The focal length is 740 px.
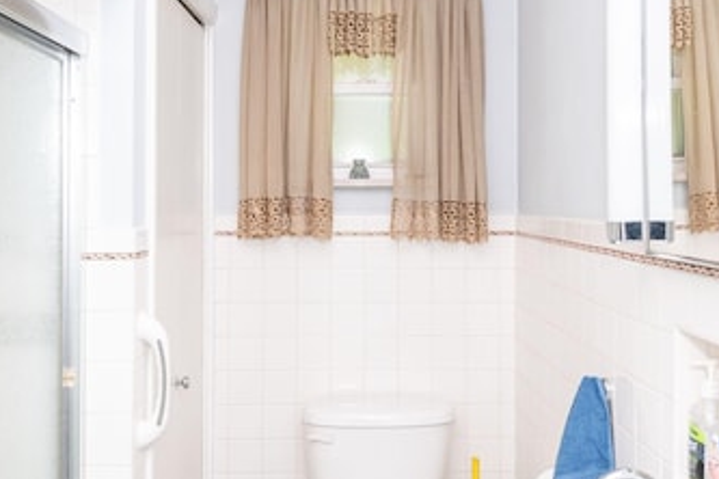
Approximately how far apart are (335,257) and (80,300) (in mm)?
1001

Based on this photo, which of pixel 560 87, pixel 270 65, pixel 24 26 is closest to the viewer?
pixel 24 26

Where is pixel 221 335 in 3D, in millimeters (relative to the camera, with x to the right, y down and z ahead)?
(-456, 318, 2414)

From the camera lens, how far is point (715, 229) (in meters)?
1.12

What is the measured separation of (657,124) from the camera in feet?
4.25

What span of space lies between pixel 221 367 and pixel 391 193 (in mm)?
804

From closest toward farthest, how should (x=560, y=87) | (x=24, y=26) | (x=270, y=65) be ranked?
1. (x=24, y=26)
2. (x=560, y=87)
3. (x=270, y=65)

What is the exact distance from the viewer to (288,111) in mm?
2406

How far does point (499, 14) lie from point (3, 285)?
1801mm

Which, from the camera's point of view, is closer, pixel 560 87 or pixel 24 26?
pixel 24 26

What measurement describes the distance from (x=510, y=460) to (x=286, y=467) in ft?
2.43

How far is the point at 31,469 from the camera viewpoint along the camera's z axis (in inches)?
56.3

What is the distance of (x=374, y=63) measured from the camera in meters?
2.47

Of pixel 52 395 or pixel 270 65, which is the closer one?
pixel 52 395

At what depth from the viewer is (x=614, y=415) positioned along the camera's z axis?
1549 mm

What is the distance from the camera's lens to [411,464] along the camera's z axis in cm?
218

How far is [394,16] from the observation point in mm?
2427

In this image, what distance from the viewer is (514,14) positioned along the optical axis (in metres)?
2.48

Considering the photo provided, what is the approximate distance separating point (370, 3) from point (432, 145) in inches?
19.9

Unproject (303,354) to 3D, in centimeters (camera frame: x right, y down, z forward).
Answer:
(-19, 38, 242)

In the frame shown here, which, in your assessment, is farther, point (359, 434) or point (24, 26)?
point (359, 434)

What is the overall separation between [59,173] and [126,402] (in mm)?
513

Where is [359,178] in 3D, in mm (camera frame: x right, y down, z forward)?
(-2, -198, 2415)
